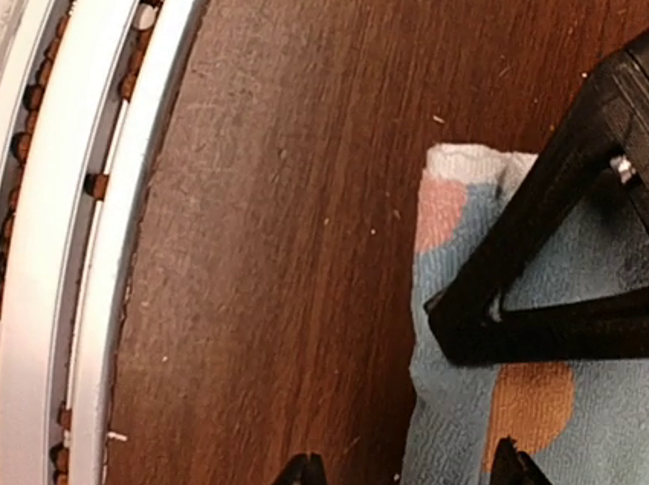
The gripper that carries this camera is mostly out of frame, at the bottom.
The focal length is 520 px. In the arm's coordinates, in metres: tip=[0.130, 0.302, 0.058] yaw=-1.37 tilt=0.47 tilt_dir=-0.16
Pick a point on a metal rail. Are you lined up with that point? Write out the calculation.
Metal rail: pixel (75, 189)
Going straight down, the gripper lands at: (379, 394)
Offset right in the picture ≈ -0.089 m
Offset up in the picture ≈ 0.060 m
Picture right, in the arm's axes = (cos(yaw), sin(yaw)) = (cos(-1.37), sin(-1.37)) = (0.199, -0.980)
Picture up, in the arm's axes = (-sin(yaw), cos(yaw)) = (0.980, 0.199)
Move = offset right × picture right + offset up × picture up = -0.089 × (0.199, -0.980) + 0.060 × (0.980, 0.199) = (0.041, 0.099) m
New position = tip + move = (0.130, 0.302) + (0.041, 0.099) = (0.171, 0.401) m
Distance to move = √(0.041² + 0.099²) = 0.107 m
Lined up (within 0.02 m)? 0.107 ≥ 0.02, so no
